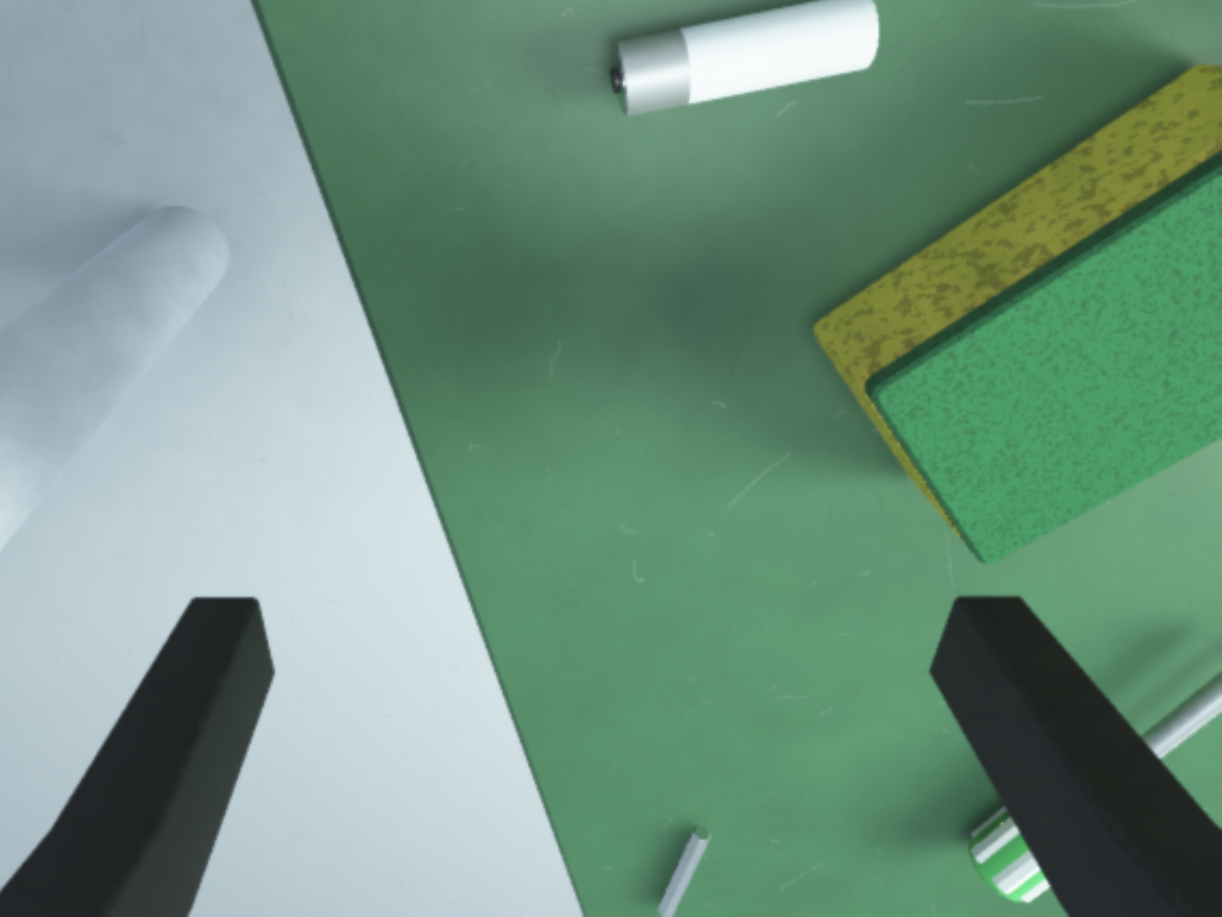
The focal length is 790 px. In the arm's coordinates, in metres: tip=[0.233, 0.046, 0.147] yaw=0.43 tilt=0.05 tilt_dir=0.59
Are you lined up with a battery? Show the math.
Battery: pixel (744, 54)
Going straight down, the gripper lands at: (545, 313)
Gap right in the picture ≈ 0.037 m
Gap up in the picture ≈ 0.060 m
Picture right, in the arm's axes = (cos(yaw), sin(yaw)) = (cos(0.43), sin(0.43)) = (0.909, 0.417)
Picture up, in the arm's axes = (-sin(yaw), cos(yaw)) = (-0.417, 0.909)
Move = gap right · picture right + gap up · picture up = 0.037 · (0.909, 0.417) + 0.060 · (-0.417, 0.909) = (0.009, 0.070) m
Target = tip + move = (0.233, 0.046) + (0.009, 0.070) = (0.242, 0.116) m
Length of the move = √(0.009² + 0.070²) = 0.071 m
Lined up (within 0.02 m)? 0.071 ≥ 0.02, so no
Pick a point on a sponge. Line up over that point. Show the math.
Sponge: pixel (1055, 329)
Going straight down, the gripper lands at: (545, 313)
Gap right in the picture ≈ 0.102 m
Gap up in the picture ≈ 0.011 m (as if seen from straight overhead; perspective puts the point's pixel below the landing spot)
Picture right, in the arm's axes = (cos(yaw), sin(yaw)) = (cos(0.43), sin(0.43)) = (0.909, 0.417)
Picture up, in the arm's axes = (-sin(yaw), cos(yaw)) = (-0.417, 0.909)
Move = gap right · picture right + gap up · picture up = 0.102 · (0.909, 0.417) + 0.011 · (-0.417, 0.909) = (0.088, 0.053) m
Target = tip + move = (0.233, 0.046) + (0.088, 0.053) = (0.321, 0.099) m
Length of the move = √(0.088² + 0.053²) = 0.103 m
Lined up before the move (within 0.02 m)? 0.103 ≥ 0.02, so no
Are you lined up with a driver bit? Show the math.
Driver bit: pixel (684, 870)
Going straight down, the gripper lands at: (545, 313)
Gap right in the picture ≈ 0.056 m
Gap up in the picture ≈ -0.228 m
Picture right, in the arm's axes = (cos(yaw), sin(yaw)) = (cos(0.43), sin(0.43)) = (0.909, 0.417)
Picture up, in the arm's axes = (-sin(yaw), cos(yaw)) = (-0.417, 0.909)
Move = gap right · picture right + gap up · picture up = 0.056 · (0.909, 0.417) + (-0.228) · (-0.417, 0.909) = (0.146, -0.184) m
Target = tip + move = (0.233, 0.046) + (0.146, -0.184) = (0.379, -0.138) m
Length of the move = √(0.146² + (-0.184)²) = 0.235 m
Lined up (within 0.02 m)? 0.235 ≥ 0.02, so no
